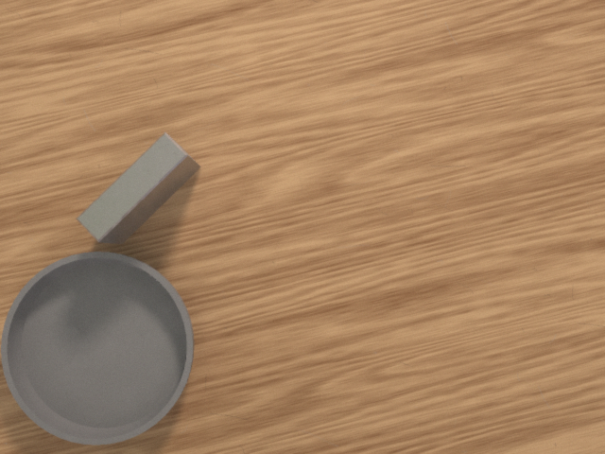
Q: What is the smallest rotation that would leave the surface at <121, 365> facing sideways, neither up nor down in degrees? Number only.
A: 90
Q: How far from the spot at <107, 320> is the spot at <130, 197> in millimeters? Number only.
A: 72
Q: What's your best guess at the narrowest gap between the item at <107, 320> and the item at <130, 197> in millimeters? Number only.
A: 4
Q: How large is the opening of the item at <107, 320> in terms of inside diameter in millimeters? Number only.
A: 86
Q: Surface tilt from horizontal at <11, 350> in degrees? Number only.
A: 83
